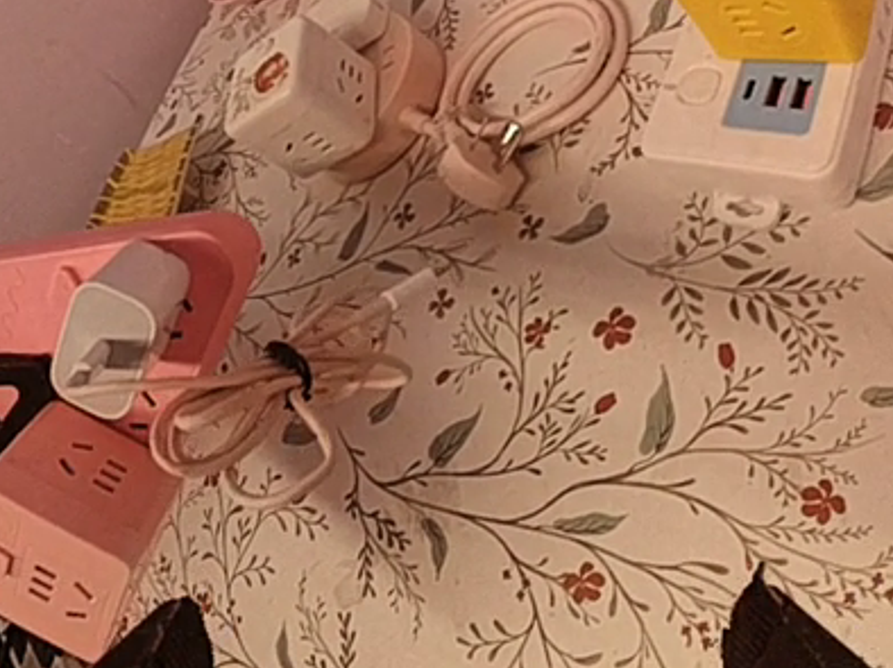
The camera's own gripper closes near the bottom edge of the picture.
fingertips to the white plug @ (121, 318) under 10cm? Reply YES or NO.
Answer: NO
